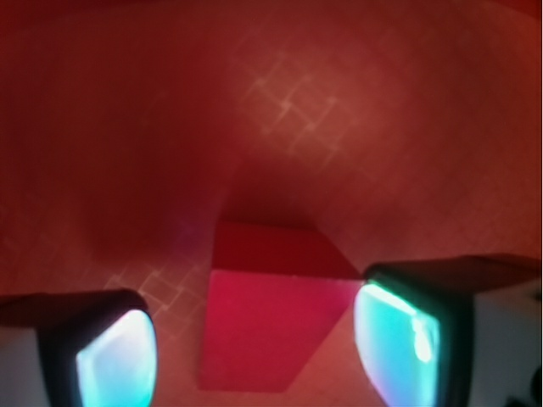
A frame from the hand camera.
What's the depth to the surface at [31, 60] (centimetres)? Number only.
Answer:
7.7
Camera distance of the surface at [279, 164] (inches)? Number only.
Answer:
3.6
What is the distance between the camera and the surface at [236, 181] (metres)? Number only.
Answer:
0.092
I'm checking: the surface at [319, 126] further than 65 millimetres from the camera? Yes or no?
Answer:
yes
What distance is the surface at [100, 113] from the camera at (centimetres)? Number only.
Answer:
8.4
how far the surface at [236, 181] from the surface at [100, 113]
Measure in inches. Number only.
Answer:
1.8
